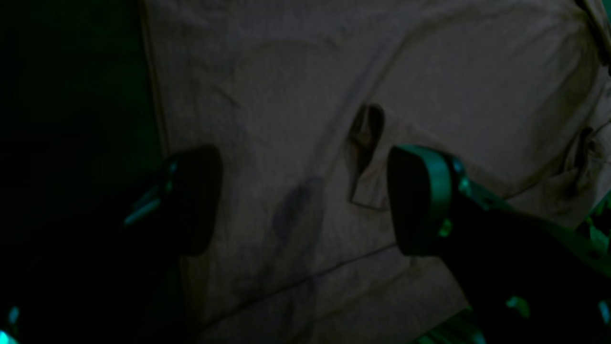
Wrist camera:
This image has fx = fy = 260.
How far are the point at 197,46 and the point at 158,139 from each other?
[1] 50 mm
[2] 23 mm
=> 1
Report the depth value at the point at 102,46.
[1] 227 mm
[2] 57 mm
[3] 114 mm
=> 3
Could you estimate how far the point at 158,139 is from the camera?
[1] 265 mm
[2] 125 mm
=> 2
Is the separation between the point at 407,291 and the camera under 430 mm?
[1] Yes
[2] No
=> 1
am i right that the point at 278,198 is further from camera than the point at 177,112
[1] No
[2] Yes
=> 2
